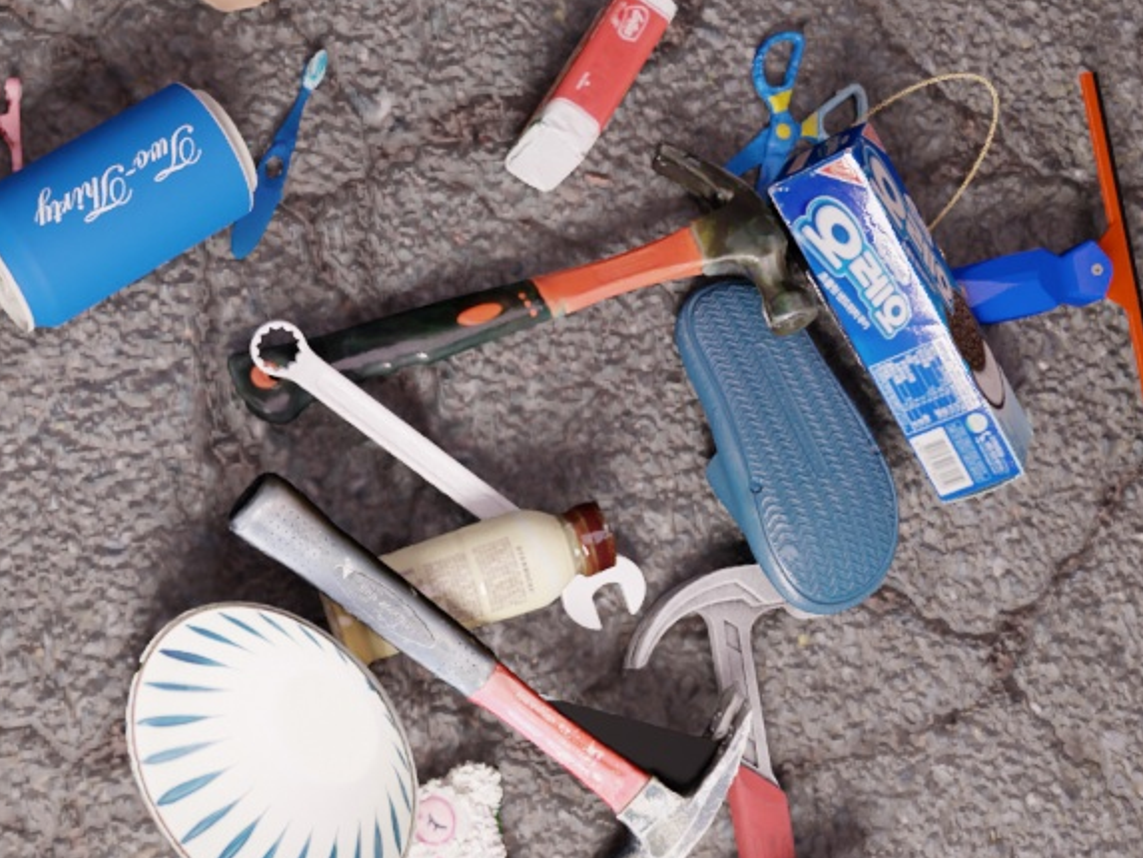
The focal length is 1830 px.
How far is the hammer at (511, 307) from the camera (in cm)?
104.6
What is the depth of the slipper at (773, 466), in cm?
108.4
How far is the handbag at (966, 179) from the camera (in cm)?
113.4
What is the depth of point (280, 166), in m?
1.025
